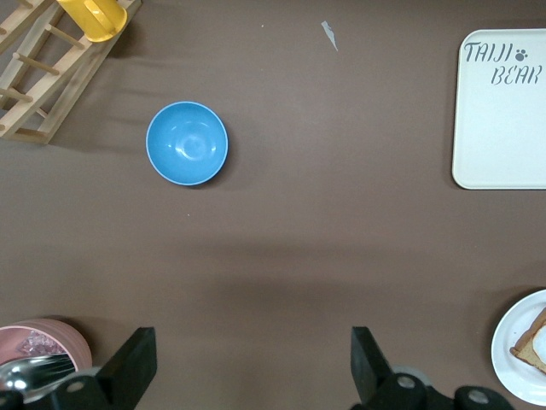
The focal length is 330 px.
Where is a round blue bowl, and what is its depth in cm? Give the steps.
Position in the image: (186, 137)
Edge pixels: (186, 102), (186, 184)
Apparent size = 184 − 102 = 82 px
Physical size ≈ 13.5 cm
Distance from the camera = focal length × physical size / apparent size = 330 × 13.5 / 82 = 54.3 cm
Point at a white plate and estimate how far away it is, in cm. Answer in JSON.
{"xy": [520, 377], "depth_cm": 60.5}
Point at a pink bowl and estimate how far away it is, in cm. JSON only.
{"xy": [14, 333], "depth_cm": 59.1}
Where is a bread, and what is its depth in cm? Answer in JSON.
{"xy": [524, 350], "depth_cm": 59.0}
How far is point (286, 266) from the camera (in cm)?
60.8
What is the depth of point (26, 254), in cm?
61.9
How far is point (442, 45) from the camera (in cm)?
55.7
